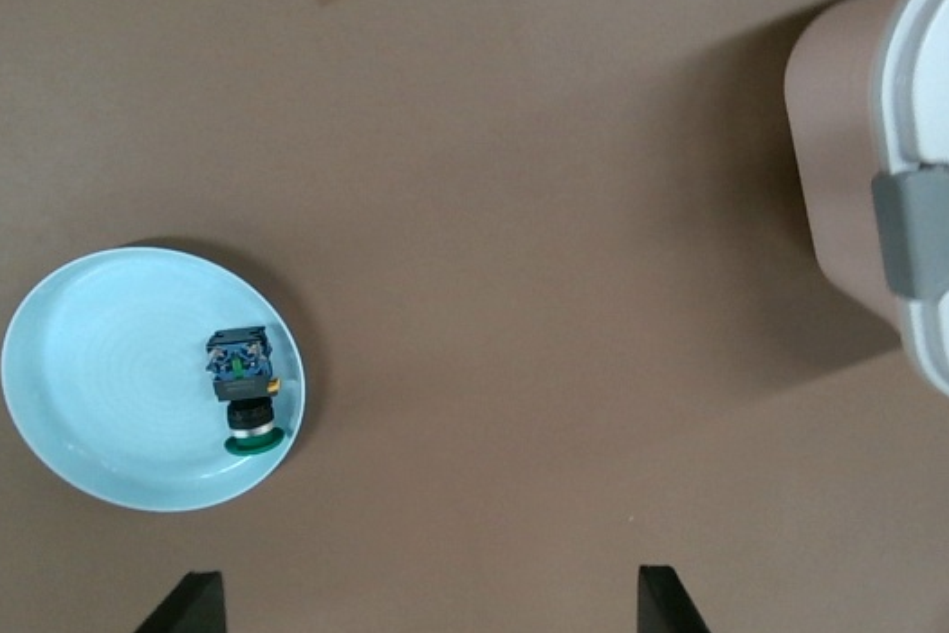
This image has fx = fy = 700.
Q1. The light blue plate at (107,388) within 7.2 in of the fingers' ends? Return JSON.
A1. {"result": false}

